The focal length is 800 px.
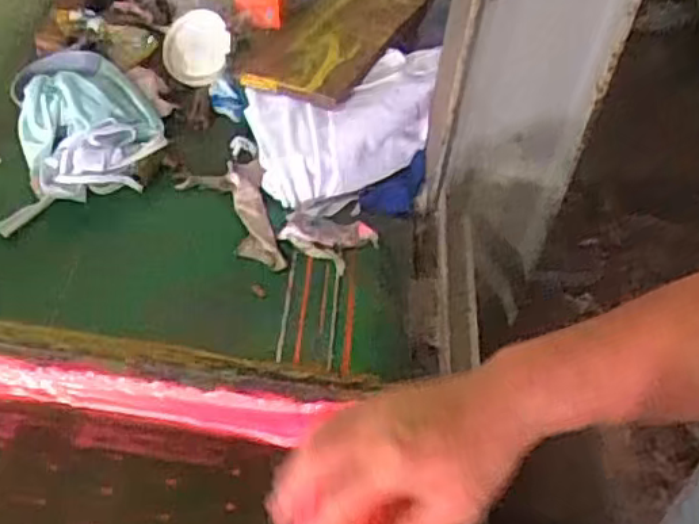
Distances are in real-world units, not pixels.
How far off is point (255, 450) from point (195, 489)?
0.058 metres

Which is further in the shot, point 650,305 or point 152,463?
point 152,463

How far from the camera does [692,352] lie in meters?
0.503

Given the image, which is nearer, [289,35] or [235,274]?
[235,274]

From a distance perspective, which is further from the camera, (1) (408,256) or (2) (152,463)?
(1) (408,256)

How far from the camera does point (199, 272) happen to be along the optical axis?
82.2 cm

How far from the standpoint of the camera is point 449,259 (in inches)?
33.35

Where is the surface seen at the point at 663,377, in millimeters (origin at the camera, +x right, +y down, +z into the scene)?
(193, 71, 502)

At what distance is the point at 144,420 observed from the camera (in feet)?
2.191

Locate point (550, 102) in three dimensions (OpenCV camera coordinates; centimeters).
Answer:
(21.3, -16.9, 84.7)

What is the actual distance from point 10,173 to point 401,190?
17.42 inches

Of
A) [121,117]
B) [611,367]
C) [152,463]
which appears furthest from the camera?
[121,117]

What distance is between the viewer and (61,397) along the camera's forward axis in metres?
0.669

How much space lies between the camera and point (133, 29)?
3.334ft

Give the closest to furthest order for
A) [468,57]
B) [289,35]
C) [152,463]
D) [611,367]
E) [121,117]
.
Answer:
[611,367]
[152,463]
[468,57]
[121,117]
[289,35]

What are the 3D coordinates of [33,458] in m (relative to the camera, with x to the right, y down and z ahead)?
(-0.253, 0.157, 0.633)

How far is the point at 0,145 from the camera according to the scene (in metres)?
1.016

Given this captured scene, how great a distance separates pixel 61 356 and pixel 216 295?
0.686 feet

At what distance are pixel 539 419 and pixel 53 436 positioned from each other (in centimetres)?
39.0

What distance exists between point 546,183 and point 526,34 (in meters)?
0.204

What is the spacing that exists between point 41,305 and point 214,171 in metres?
0.241

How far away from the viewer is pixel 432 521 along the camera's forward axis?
0.505m

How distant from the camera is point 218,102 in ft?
3.204
